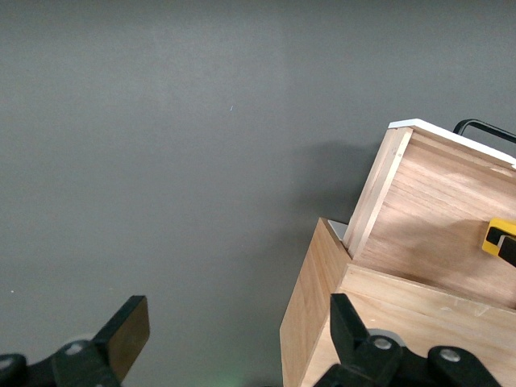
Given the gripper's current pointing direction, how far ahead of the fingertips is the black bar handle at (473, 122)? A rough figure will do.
26 cm

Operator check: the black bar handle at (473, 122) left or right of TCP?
Right

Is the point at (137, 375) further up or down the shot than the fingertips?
Down

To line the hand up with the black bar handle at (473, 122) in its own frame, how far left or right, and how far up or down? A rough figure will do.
29 cm to the right and 14 cm up

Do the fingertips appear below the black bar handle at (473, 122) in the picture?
Yes

